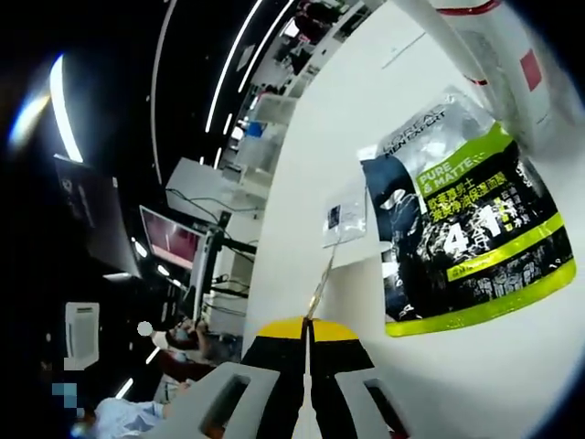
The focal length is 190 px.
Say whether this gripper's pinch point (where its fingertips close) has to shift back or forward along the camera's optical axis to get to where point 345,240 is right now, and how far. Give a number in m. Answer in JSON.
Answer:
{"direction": "forward", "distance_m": 0.045}

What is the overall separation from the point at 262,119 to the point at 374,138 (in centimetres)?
180.8

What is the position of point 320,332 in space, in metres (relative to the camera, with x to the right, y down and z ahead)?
(0.008, 0.054, 0.091)

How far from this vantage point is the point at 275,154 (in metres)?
2.384

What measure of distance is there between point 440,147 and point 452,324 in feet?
0.350

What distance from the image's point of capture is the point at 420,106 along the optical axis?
0.123 metres

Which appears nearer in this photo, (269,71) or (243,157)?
(243,157)

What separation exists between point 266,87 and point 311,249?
5.756 meters

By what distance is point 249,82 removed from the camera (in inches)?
162.55

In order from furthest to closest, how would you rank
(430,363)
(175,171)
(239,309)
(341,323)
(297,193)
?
1. (175,171)
2. (239,309)
3. (297,193)
4. (341,323)
5. (430,363)

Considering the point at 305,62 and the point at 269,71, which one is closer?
the point at 305,62

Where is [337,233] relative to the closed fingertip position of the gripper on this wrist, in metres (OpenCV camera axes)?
(0.021, -0.051, 0.061)

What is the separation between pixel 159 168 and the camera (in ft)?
9.796

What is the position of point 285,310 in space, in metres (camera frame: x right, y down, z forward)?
(-0.025, 0.105, 0.236)

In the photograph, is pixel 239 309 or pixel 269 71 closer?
pixel 239 309

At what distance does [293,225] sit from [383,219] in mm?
184

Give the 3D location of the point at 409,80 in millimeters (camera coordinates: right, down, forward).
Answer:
(114, -164, 141)

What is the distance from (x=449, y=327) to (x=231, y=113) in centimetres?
589.3

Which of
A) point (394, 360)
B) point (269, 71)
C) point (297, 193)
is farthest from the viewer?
point (269, 71)

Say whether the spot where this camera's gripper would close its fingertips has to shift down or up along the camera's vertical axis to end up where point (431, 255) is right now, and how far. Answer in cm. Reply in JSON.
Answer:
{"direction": "up", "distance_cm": 4.1}

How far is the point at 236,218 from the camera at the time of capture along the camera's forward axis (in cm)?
192.1

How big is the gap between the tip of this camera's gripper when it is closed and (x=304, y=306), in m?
0.077

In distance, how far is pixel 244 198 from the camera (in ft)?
12.764

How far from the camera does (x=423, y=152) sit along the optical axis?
0.360ft

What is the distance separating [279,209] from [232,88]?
218.57 inches

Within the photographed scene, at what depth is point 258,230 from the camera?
6.653ft

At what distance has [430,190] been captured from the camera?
0.100 m
